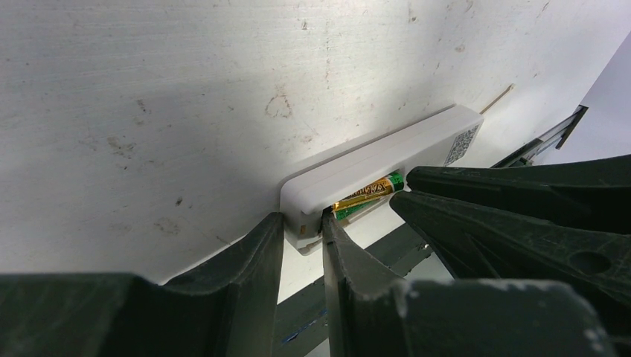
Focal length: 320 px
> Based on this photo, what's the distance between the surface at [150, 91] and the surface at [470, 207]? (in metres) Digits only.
0.124
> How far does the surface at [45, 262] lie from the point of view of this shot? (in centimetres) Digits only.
9.4
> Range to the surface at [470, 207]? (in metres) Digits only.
0.133
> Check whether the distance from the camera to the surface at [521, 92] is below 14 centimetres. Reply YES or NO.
NO
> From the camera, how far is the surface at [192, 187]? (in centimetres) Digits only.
11.3
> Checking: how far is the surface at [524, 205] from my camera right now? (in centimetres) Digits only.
13.8
